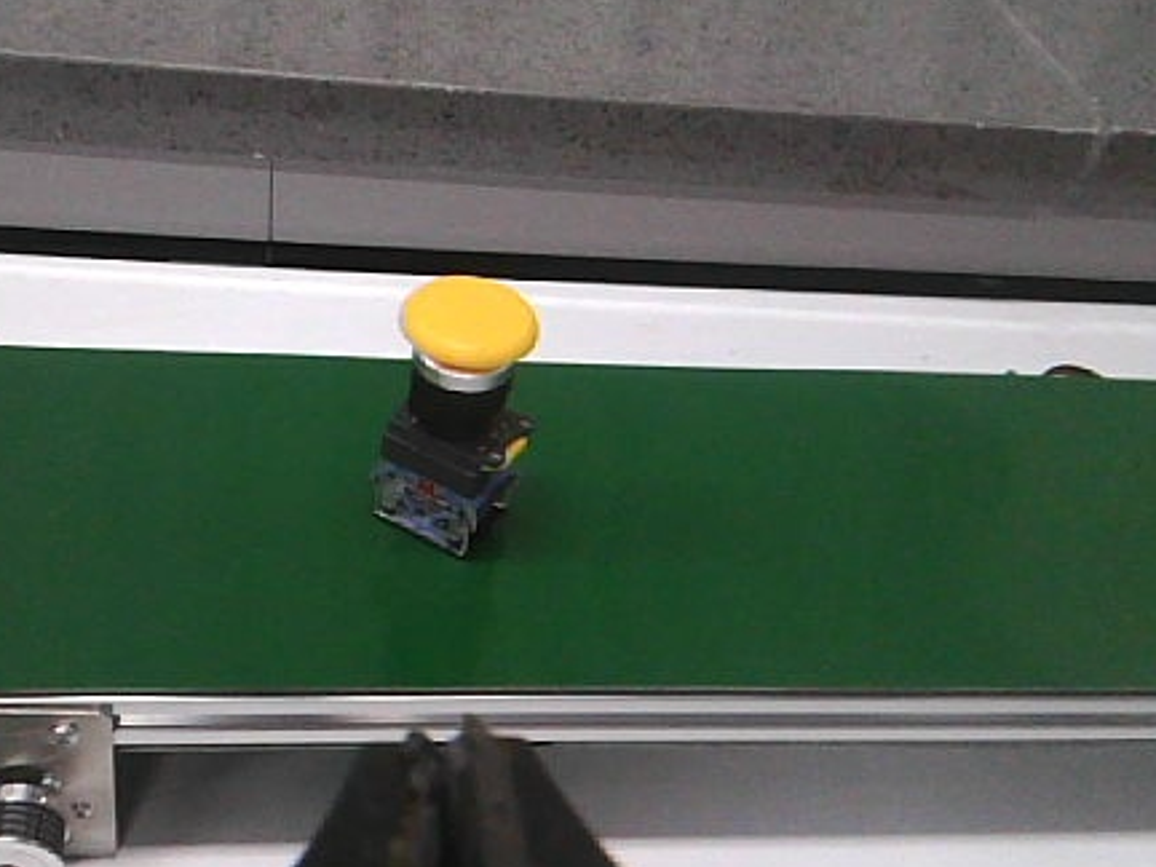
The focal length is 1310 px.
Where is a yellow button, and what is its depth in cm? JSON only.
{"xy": [466, 322], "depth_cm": 34.9}
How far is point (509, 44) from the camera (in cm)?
59.5
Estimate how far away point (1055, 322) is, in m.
0.65
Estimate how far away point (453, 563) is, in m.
0.39
